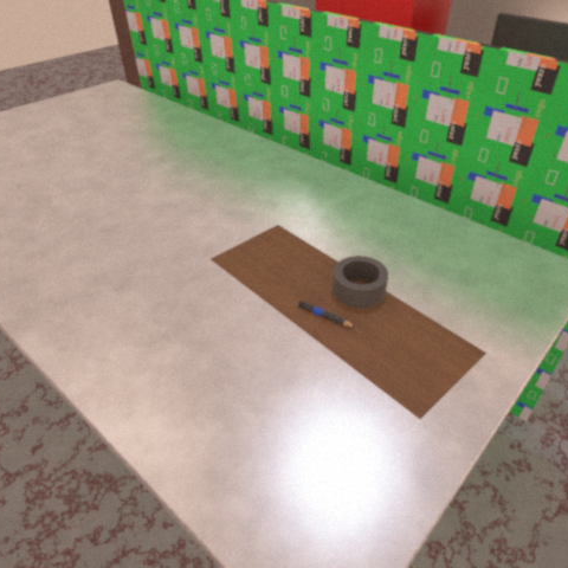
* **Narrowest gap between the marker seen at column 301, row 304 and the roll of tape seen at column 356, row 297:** 4.4 centimetres
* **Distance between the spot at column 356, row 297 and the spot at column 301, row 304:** 11.0 centimetres
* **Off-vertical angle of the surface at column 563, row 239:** 0°
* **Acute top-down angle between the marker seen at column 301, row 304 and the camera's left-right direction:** 33°
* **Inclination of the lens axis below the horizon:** 41°
